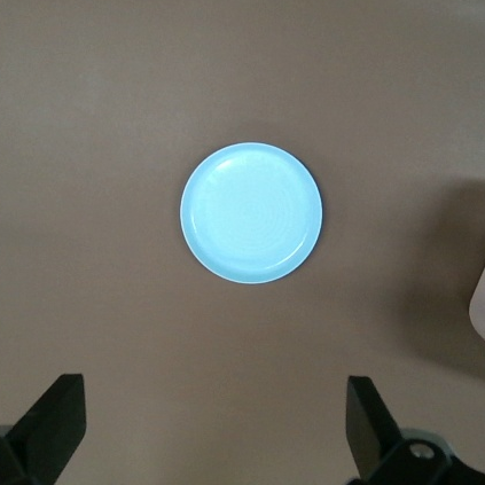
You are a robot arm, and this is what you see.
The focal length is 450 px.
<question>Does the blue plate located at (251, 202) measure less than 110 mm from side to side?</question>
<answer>No</answer>
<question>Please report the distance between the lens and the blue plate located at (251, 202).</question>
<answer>592 mm</answer>
